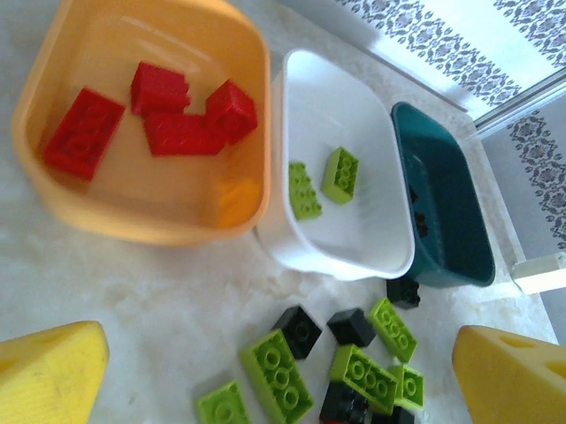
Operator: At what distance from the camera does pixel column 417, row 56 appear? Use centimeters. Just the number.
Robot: 66.3
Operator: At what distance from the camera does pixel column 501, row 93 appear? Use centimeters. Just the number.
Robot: 77.3
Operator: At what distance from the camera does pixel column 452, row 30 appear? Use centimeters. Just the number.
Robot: 61.5
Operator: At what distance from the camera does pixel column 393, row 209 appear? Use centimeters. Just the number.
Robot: 38.0
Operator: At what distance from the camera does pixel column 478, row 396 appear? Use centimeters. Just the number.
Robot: 8.4
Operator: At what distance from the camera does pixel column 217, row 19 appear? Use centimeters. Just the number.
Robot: 33.7
